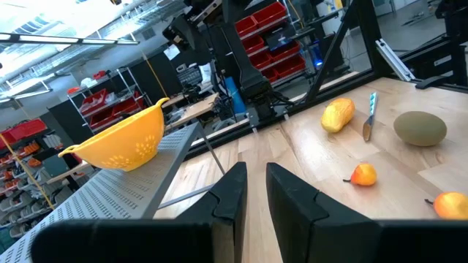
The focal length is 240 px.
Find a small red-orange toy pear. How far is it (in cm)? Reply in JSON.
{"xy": [364, 174], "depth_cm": 33.3}
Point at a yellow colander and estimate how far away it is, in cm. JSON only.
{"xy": [121, 148], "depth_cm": 34.1}
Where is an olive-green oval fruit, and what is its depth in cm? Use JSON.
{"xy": [420, 127], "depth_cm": 34.8}
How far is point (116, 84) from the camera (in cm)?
480.0
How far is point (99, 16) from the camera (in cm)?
408.3
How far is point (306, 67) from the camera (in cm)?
436.2
